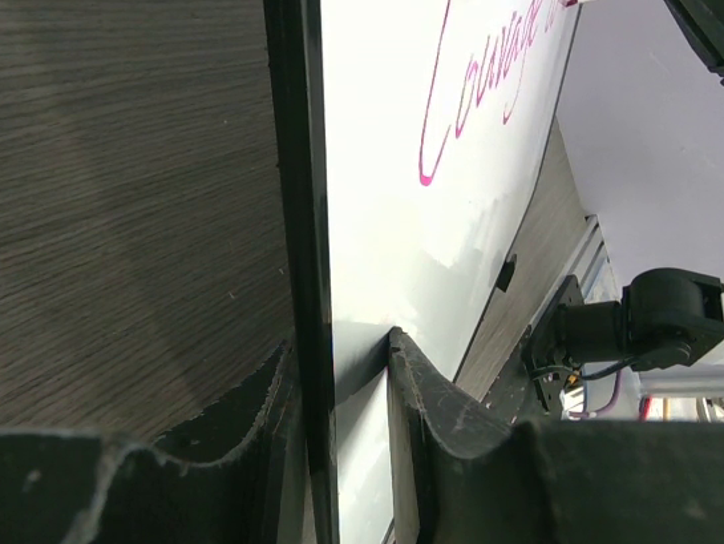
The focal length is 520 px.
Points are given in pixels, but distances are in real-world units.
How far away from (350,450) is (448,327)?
0.11 metres

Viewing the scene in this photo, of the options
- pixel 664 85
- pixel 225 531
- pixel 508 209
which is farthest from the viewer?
pixel 664 85

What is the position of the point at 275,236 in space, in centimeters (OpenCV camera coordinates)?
(-4.5, -1.9, 27.0)

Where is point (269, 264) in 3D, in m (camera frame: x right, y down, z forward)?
(-0.047, -0.004, 0.263)

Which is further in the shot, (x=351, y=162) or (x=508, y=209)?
(x=508, y=209)

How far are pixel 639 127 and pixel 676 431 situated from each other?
2.612 ft

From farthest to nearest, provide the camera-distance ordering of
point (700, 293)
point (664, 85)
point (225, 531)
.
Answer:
point (664, 85) > point (700, 293) > point (225, 531)

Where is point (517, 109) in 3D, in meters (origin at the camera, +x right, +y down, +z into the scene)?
(0.077, -0.081, 0.260)

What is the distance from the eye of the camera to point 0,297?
0.17m

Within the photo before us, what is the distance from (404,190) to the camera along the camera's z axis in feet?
0.43

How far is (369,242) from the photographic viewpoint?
11.9 cm

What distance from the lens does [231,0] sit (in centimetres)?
27.3

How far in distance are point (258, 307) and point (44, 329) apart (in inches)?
3.77

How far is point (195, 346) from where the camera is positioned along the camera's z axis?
0.728ft

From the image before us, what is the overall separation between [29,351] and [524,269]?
1.507ft

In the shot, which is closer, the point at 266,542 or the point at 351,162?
the point at 266,542

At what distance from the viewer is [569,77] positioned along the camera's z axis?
73.4 cm

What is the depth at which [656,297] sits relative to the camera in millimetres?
480

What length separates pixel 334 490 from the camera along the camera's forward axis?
0.15m

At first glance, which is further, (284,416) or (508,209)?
(508,209)

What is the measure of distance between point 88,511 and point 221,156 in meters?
0.23

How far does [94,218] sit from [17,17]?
2.99 inches

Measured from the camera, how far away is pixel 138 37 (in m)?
0.23
